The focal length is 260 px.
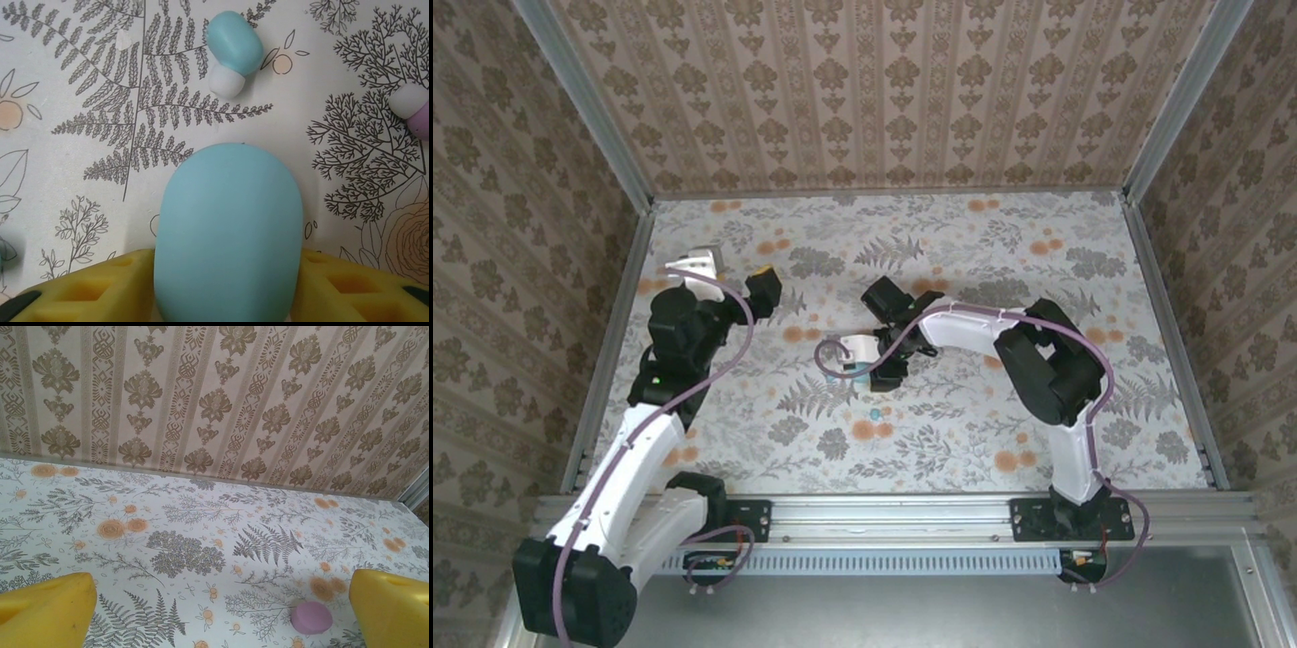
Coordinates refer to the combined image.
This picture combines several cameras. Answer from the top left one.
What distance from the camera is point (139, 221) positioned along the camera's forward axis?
94 mm

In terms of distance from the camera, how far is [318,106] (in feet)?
0.32

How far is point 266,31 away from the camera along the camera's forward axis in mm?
95

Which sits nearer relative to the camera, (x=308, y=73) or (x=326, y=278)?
(x=326, y=278)

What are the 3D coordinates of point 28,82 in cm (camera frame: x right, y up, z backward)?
(-6.7, 2.8, -9.2)

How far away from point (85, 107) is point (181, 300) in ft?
0.23

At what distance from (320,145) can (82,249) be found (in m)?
0.09

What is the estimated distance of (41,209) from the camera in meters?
0.09

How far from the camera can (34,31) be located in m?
0.09

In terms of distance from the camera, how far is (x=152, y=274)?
0.285 feet

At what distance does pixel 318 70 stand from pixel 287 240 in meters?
0.06

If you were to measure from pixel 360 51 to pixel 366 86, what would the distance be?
13 millimetres

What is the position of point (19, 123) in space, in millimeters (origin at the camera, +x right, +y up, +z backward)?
(-70, 13, -92)

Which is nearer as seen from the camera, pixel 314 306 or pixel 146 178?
pixel 314 306

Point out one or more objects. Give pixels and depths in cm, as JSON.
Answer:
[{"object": "blue earbud", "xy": [235, 46], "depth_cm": 8.4}, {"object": "purple earbud", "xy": [416, 113], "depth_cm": 8.9}]

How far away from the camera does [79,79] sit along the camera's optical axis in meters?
0.09

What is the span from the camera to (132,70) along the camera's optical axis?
0.305 ft
